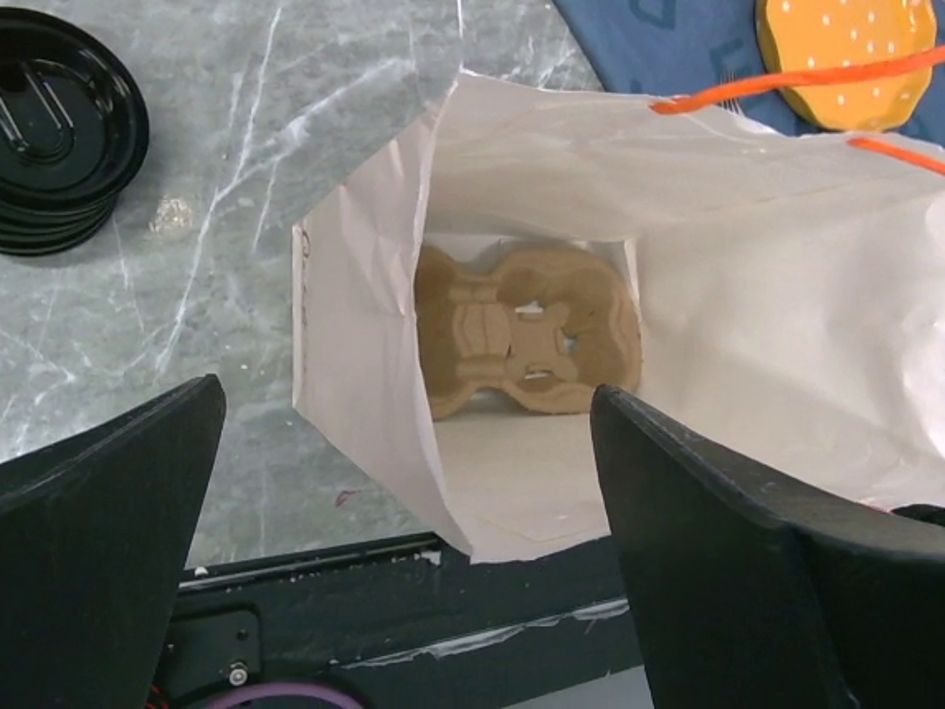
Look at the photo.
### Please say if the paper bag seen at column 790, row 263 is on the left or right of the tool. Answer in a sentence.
The paper bag is positioned to the gripper's right.

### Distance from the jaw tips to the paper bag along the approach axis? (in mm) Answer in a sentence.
Measured along the approach axis, the fingertips are short of the paper bag by 128 millimetres.

